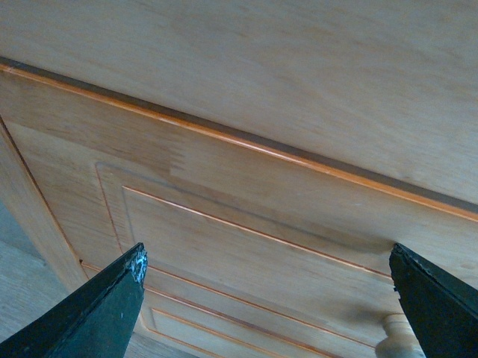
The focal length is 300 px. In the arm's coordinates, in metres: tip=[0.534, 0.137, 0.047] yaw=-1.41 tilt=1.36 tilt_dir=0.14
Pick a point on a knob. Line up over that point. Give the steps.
Knob: at (396, 344)
Going straight down, the gripper lands at: (262, 249)
Gap right in the image ≈ 0.059 m
Gap up in the image ≈ -0.016 m
Image right, in the arm's axes = (cos(yaw), sin(yaw)) = (cos(-1.41), sin(-1.41)) = (0.160, -0.987)
Image up, in the arm's axes = (-sin(yaw), cos(yaw)) = (0.987, 0.160)
Move = gap right · image right + gap up · image up = 0.059 · (0.160, -0.987) + (-0.016) · (0.987, 0.160) = (-0.006, -0.061) m
Target = tip + move = (0.534, 0.137) + (-0.006, -0.061) = (0.528, 0.076) m
Distance to move = √((-0.006)² + (-0.061)²) = 0.061 m
Lined up already (within 0.02 m)? 0.061 ≥ 0.02, so no
